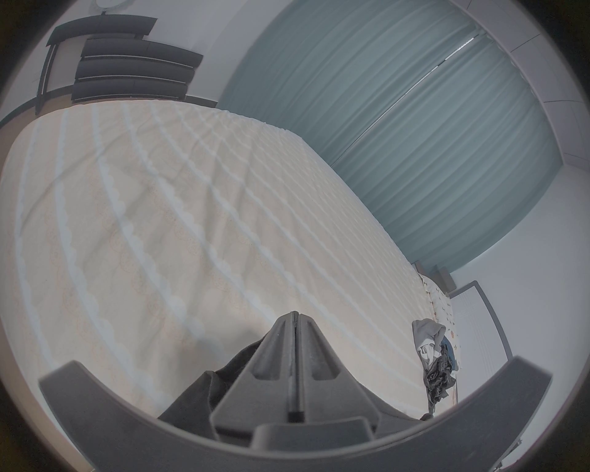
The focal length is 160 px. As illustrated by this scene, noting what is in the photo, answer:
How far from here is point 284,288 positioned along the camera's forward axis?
24.4cm

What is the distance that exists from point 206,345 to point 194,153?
34.4cm

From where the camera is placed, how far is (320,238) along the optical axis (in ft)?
1.323

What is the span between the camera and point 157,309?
0.121 meters

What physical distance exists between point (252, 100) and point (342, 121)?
1.075 metres

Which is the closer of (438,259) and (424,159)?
(424,159)

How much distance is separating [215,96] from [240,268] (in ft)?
8.472

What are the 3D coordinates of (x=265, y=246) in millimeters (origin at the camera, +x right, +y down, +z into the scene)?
(-47, 19, 269)

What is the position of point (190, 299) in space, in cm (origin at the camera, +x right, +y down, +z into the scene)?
(-11.3, 6.9, 15.0)

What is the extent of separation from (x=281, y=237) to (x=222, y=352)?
0.217 meters

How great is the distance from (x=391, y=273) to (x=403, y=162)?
111.9 centimetres

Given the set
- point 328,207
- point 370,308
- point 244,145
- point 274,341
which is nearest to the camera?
point 274,341

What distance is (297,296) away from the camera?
0.826 ft

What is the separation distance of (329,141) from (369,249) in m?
1.191

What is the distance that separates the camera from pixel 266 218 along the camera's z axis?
0.313 m

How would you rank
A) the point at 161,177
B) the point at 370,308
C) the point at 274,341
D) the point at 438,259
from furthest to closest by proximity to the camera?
the point at 438,259, the point at 370,308, the point at 161,177, the point at 274,341

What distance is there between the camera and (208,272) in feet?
0.593

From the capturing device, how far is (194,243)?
0.614 ft

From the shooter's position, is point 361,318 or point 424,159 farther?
point 424,159

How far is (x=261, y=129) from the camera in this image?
2.120 ft

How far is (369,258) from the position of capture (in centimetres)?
56.2

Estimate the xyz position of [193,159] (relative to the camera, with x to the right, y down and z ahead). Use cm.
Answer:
(-20.1, -15.5, 27.1)
